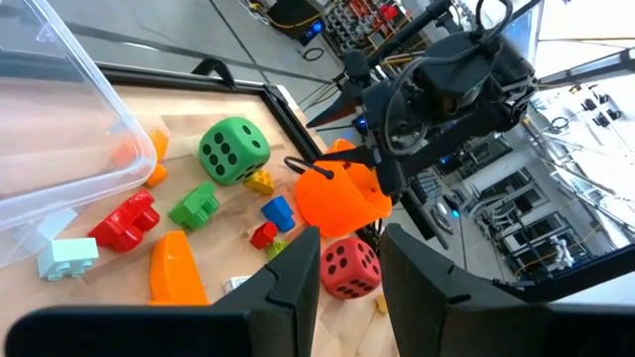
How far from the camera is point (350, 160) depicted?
42.2cm

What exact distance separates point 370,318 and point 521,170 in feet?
17.68

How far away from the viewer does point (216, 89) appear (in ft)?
2.12

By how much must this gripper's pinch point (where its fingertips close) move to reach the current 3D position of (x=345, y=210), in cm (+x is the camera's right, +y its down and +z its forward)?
(3.5, 3.3, 46.6)

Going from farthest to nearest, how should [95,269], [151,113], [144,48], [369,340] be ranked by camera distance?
[144,48], [369,340], [151,113], [95,269]

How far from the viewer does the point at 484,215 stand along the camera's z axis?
5.28 meters

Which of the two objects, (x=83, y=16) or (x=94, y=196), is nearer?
(x=94, y=196)

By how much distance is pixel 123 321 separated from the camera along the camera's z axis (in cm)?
3.5

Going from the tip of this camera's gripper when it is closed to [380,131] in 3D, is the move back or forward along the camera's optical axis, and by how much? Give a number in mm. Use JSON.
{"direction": "forward", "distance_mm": 251}

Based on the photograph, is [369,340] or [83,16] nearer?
[369,340]

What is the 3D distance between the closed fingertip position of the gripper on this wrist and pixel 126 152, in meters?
0.20

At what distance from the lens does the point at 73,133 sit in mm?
361

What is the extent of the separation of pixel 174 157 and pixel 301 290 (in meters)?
0.45

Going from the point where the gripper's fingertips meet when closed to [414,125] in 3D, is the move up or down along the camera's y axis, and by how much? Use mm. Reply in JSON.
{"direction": "up", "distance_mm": 85}

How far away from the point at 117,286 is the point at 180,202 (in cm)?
11.9

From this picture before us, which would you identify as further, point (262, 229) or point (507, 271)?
point (507, 271)

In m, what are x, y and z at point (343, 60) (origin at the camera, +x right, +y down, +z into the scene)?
(0.030, -0.156, 0.415)

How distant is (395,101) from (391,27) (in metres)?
5.68

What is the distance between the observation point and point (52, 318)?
0.04 metres

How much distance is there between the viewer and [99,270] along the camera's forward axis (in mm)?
302

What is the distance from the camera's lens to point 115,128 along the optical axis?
234 millimetres

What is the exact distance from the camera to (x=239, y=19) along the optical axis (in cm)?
383.2

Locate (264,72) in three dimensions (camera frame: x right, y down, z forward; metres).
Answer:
(-0.606, -1.180, 3.482)

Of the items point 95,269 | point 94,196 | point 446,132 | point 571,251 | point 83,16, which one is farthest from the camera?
point 571,251

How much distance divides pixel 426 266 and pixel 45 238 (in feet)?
1.00

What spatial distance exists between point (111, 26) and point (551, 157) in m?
5.70

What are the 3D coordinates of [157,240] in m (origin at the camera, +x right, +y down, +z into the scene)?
(-0.186, 0.067, 0.364)
